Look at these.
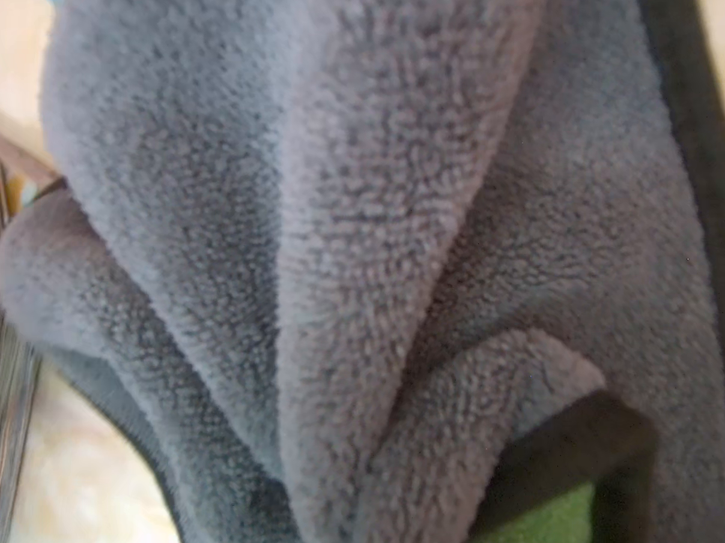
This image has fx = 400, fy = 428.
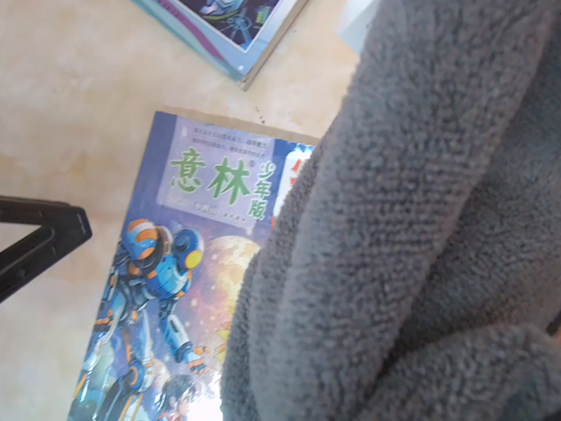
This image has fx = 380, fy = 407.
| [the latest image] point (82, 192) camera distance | 34.5 centimetres |
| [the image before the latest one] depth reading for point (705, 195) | 7.6 centimetres |
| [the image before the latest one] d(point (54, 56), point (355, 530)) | 9.0 centimetres |
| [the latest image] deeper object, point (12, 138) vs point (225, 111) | point (12, 138) |
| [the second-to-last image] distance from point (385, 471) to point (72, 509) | 18.0 centimetres |
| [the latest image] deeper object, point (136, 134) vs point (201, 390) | point (136, 134) |
